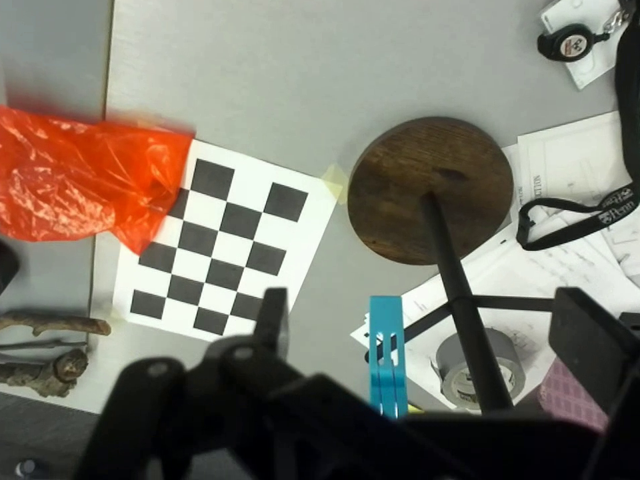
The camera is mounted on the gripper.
Query: What is the distance between the camera and the light-blue peg at pixel (389, 378)?
Result: approximately 11.3 inches
Query: checking depth order, point (434, 332) or the table at pixel (267, 79) nearer the camera?
Result: the table at pixel (267, 79)
Query: point (297, 377) vs point (132, 231), which is further away
Result: point (132, 231)
Query: Now determine: point (239, 183) or point (23, 413), which is farther from the camera?
Result: point (23, 413)
Query: What distance separates point (461, 201) from the camera?
Result: approximately 19.7 inches
Query: Determine whether point (143, 171) is located at a distance greater than 12 inches from the camera. True or false?
Result: true
